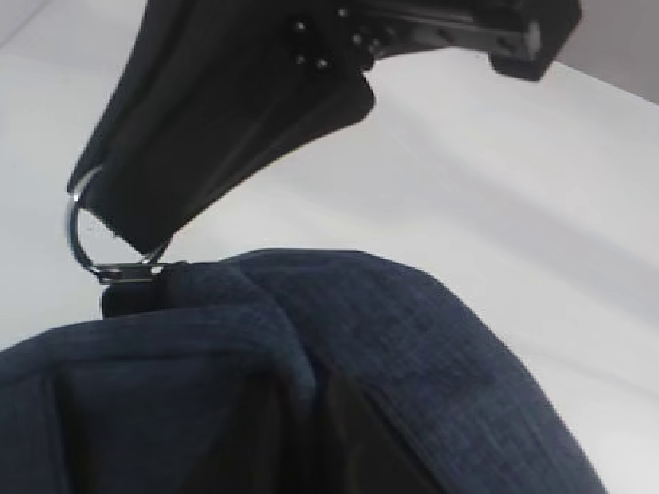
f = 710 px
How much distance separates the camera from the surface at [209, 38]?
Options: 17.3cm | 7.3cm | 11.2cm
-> 17.3cm
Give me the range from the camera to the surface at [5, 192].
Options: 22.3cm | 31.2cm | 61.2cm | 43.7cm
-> 43.7cm
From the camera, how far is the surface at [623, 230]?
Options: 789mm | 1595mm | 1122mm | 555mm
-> 555mm
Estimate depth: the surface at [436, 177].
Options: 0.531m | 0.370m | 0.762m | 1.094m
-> 0.531m
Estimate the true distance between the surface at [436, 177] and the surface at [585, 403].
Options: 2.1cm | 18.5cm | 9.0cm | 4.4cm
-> 18.5cm
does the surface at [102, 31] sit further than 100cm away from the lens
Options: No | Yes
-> No
